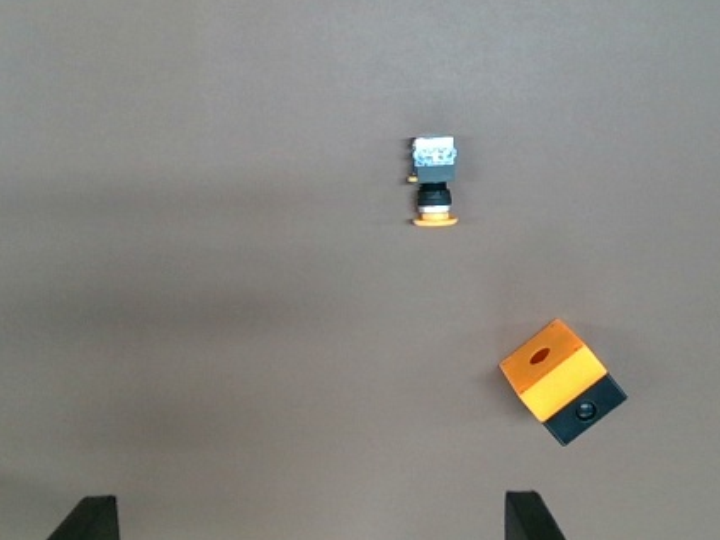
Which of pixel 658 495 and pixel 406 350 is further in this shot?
pixel 658 495

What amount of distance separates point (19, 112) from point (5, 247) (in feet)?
0.40

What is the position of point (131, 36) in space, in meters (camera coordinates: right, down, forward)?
(-0.191, -0.196, 0.545)

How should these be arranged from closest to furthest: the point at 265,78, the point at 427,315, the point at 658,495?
the point at 265,78 < the point at 427,315 < the point at 658,495

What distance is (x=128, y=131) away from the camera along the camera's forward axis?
0.56 metres

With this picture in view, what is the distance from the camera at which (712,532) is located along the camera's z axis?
0.67 m

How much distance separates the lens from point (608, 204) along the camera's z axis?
589 millimetres

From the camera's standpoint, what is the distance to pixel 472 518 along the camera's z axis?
664mm

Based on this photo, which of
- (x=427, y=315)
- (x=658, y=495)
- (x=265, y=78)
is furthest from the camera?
(x=658, y=495)

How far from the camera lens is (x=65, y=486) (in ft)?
2.11

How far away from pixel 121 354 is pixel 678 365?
1.731 ft

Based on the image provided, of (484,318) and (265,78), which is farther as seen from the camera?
(484,318)

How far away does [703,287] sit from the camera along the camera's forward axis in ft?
2.00

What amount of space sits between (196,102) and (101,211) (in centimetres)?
12.9

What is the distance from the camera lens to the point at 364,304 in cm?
60.6

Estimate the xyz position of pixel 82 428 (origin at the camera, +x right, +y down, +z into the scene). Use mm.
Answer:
(-267, 153, 629)

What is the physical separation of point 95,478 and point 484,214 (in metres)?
0.45

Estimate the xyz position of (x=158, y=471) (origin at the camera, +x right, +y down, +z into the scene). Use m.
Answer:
(-0.197, 0.197, 0.642)

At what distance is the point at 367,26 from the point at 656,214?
30.6 cm

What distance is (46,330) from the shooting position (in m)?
0.60

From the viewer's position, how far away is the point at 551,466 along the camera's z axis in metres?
0.65

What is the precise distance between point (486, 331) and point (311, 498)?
0.24 m

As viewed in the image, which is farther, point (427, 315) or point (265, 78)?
point (427, 315)
